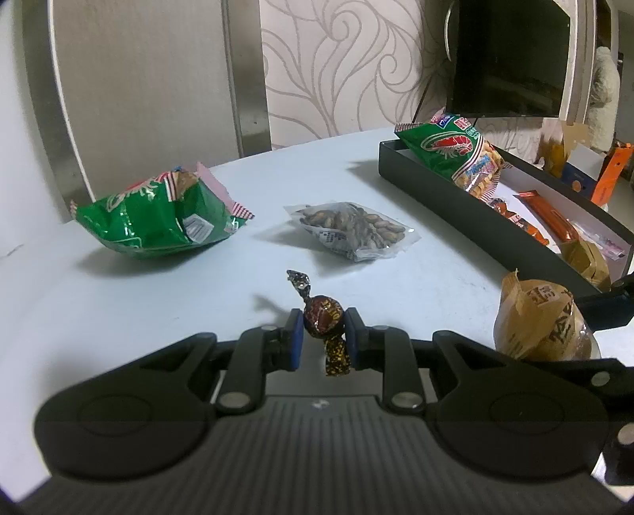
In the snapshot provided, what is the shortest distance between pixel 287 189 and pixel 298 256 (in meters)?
0.119

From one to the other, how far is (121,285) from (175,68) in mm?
333

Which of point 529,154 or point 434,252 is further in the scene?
point 529,154

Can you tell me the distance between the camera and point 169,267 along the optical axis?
0.229 meters

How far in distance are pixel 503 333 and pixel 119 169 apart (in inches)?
20.45

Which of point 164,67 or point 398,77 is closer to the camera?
point 164,67

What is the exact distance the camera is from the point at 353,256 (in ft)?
0.699

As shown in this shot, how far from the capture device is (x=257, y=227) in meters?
0.270

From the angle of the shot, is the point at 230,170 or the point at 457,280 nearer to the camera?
the point at 457,280

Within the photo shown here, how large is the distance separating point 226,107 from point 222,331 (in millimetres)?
381

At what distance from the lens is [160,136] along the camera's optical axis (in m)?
0.395

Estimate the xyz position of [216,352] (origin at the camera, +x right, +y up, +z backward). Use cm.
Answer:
(-3.5, -3.7, -9.0)

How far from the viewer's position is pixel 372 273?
0.721ft

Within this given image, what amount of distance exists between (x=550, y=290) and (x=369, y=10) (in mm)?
631

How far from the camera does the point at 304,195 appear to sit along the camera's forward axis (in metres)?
0.315

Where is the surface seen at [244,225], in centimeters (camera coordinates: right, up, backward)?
(-7.4, 1.8, -27.5)

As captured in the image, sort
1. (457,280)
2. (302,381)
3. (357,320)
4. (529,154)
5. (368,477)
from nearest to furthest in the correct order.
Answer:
(368,477) → (357,320) → (302,381) → (457,280) → (529,154)

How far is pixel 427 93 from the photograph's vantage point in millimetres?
658

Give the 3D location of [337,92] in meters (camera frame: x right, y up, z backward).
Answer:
(0.034, 0.315, -0.556)

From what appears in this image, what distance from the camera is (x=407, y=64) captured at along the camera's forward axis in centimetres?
58.6

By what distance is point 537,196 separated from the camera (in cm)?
29.4

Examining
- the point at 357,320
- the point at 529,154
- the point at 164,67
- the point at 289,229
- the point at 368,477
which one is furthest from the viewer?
the point at 529,154

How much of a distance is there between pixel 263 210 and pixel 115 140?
11.84 inches
